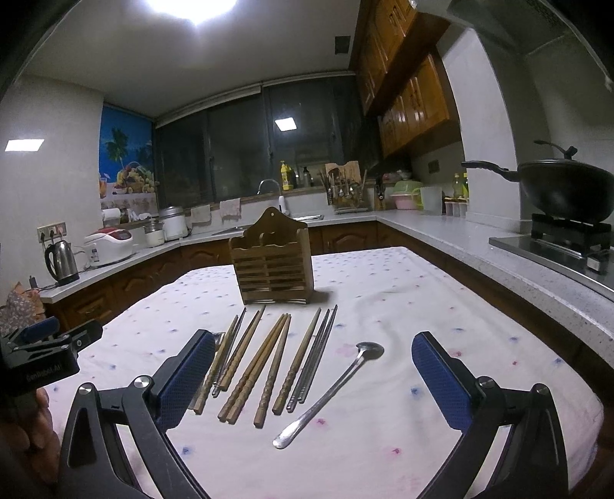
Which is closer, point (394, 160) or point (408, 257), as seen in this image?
point (408, 257)

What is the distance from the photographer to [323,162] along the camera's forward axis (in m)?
2.021

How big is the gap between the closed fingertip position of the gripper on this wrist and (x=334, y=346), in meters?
0.180

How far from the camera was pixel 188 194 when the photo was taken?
7.134ft

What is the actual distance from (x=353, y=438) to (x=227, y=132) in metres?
2.532

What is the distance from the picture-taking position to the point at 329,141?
6.498 feet

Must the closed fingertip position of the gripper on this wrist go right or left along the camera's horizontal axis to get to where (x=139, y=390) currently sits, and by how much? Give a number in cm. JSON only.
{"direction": "left", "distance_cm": 5.7}

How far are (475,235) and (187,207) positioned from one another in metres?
2.478

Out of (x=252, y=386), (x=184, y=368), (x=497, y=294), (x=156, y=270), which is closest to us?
(x=184, y=368)

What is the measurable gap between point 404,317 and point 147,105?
2.794 metres

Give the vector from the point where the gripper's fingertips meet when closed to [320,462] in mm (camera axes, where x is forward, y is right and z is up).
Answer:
(4, 5, -116)

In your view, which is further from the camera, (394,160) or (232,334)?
(394,160)

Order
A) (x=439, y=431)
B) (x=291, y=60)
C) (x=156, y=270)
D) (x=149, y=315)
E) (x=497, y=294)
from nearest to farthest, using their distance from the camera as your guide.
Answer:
(x=439, y=431)
(x=497, y=294)
(x=149, y=315)
(x=156, y=270)
(x=291, y=60)

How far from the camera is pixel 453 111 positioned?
2.367ft

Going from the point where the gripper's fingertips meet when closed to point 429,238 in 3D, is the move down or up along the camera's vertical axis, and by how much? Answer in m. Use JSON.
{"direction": "up", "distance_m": 0.109}

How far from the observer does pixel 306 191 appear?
1.934 m

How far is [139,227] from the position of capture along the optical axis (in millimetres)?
1663

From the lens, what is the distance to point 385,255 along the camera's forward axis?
0.679 metres

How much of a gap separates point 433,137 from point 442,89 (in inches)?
17.30

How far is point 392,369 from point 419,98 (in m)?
1.300

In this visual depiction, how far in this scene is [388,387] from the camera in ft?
0.672

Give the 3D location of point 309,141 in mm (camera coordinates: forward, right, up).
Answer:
(1997, -27, 1138)

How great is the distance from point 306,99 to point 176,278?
6.467 feet

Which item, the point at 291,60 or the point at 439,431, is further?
the point at 291,60

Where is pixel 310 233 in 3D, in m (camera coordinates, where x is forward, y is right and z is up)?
(1.495, -0.009, 0.193)

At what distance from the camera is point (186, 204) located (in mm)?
2197

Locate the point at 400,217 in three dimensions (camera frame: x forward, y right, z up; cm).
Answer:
(119.0, 47.5, 24.8)
